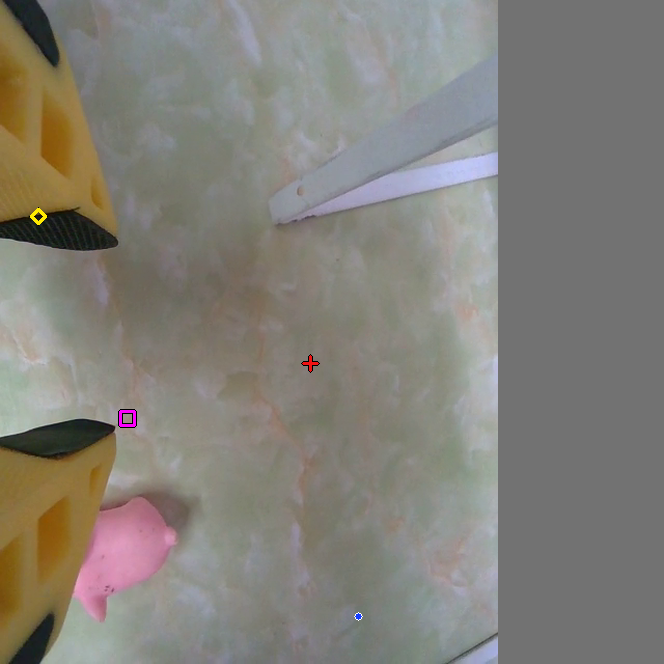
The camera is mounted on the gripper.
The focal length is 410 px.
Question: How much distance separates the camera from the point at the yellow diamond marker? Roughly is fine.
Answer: It's roughly 7 cm from the lens.

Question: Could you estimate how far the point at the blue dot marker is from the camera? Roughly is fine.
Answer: Maybe 22 cm.

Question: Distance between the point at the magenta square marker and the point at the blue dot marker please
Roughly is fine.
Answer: Just about 17 cm.

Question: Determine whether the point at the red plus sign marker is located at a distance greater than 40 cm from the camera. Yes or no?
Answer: no

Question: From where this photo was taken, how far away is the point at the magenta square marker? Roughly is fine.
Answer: It's about 17 cm away.

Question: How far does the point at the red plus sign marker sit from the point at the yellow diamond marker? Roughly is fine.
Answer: Close to 14 cm.

